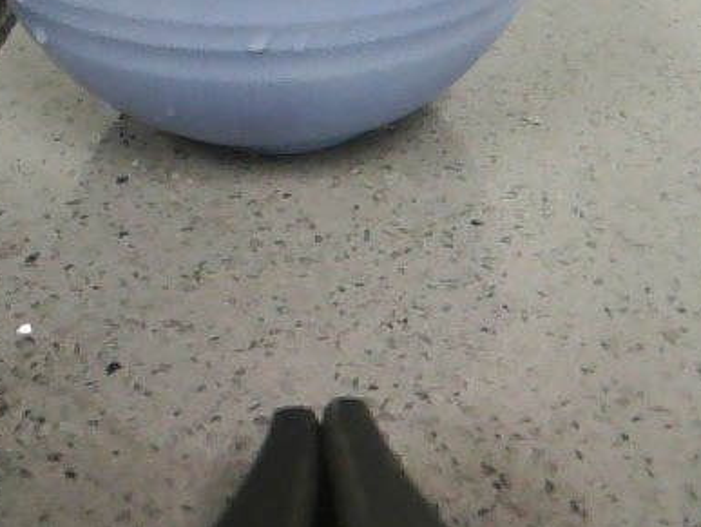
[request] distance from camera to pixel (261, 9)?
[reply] 0.159 m.
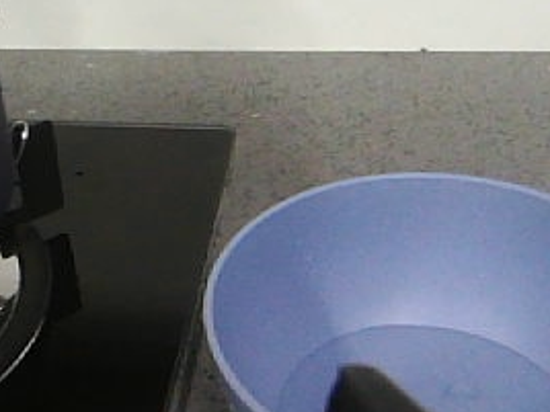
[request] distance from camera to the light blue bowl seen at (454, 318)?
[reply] 0.400 m.
